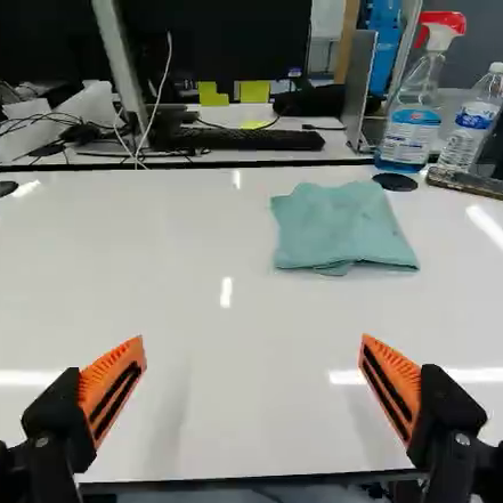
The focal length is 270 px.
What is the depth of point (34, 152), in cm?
68.7
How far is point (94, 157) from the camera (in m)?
0.662
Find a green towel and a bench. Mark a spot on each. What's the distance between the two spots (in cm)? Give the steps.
Green towel: at (343, 228), depth ≈ 38.9 cm
Bench: at (102, 274), depth ≈ 36.2 cm
Offset across the image ≈ 33.8 cm
Depth offset = 38.9 - 36.2 = 2.7 cm
Straight-line distance = sqrt(offset across the image^2 + depth offset^2) = sqrt(33.8^2 + 2.7^2) = 33.9 cm
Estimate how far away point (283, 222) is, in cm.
44.3
